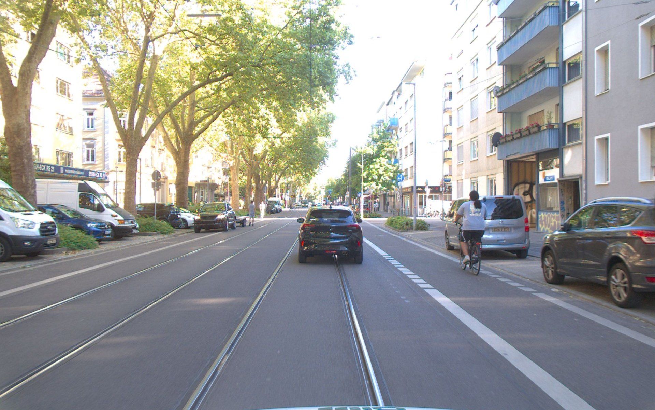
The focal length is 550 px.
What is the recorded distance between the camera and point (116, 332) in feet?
21.8

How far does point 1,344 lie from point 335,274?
7.09 m

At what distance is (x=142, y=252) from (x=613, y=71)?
1816cm

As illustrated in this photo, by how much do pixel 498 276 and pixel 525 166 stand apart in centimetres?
2144

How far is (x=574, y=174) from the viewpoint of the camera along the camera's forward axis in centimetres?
2420

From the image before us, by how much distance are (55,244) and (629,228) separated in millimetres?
15079

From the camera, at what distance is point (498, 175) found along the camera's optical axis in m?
34.2

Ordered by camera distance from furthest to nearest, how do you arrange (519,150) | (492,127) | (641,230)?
(492,127) → (519,150) → (641,230)

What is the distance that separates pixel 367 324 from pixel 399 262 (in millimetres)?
8072

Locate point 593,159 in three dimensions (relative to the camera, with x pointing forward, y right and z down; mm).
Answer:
(22062, 10450, -1617)

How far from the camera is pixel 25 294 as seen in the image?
9.83 meters

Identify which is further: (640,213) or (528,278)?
(528,278)

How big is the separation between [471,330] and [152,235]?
2415 centimetres

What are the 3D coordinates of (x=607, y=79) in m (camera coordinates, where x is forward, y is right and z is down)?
(21.67, 10.80, -4.58)

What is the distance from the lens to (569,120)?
24781 mm

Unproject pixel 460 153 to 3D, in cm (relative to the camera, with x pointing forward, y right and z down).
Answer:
(4420, 1019, -364)

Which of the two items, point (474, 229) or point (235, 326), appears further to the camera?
point (474, 229)

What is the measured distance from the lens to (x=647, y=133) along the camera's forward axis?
1878 cm

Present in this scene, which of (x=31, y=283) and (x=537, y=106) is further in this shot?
(x=537, y=106)

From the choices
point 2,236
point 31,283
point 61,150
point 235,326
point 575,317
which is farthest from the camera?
point 61,150

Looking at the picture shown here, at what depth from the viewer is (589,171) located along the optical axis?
2242 cm

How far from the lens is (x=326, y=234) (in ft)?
44.7

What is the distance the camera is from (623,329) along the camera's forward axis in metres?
7.30
